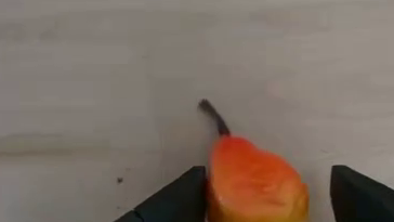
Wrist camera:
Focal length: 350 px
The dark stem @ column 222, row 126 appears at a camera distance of 12.3cm.
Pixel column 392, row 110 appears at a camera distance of 12.9cm.
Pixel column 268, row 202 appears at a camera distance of 9.2cm.
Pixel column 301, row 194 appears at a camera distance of 9.5cm.
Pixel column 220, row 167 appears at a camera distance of 10.0cm.
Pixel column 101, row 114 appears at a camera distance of 12.2cm.
